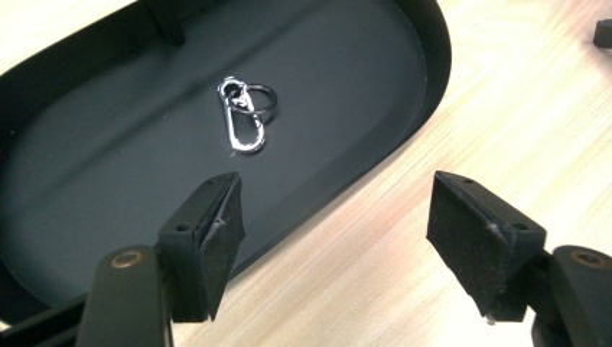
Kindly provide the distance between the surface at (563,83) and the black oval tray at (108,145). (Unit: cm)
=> 32.7
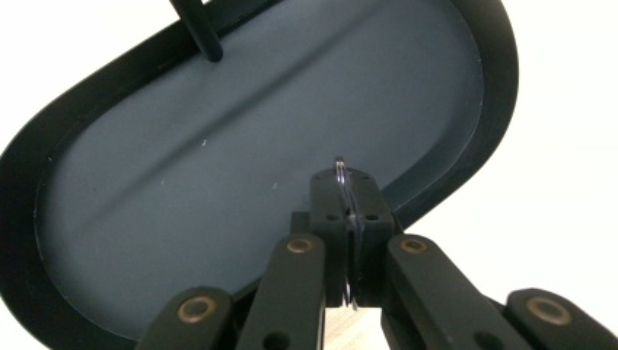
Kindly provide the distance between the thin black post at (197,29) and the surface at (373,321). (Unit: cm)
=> 19.5
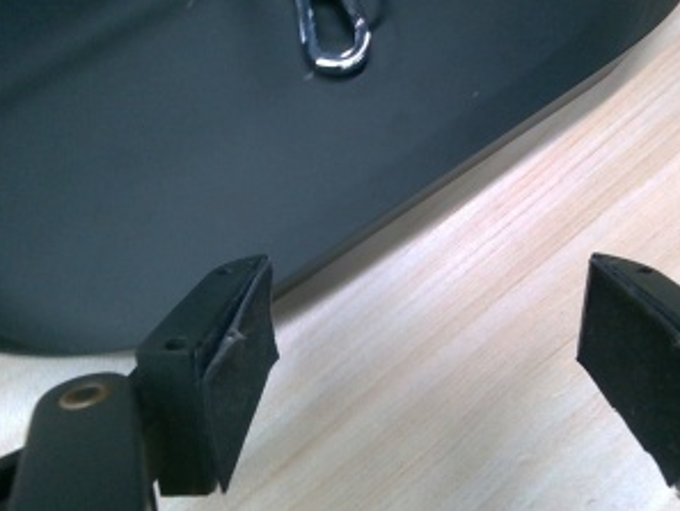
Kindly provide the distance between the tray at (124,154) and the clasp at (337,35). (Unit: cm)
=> 8.2
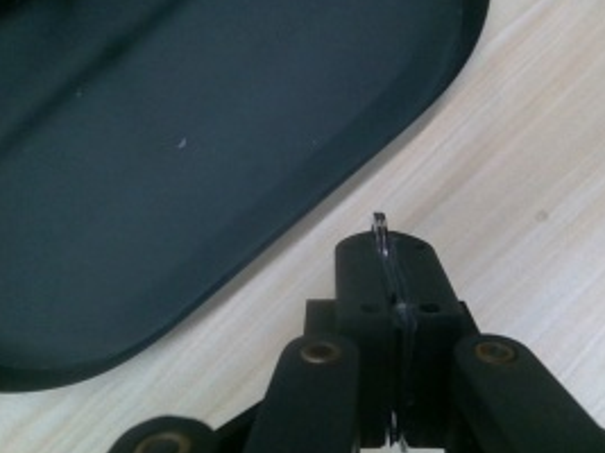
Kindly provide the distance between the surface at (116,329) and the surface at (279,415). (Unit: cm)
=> 17.8
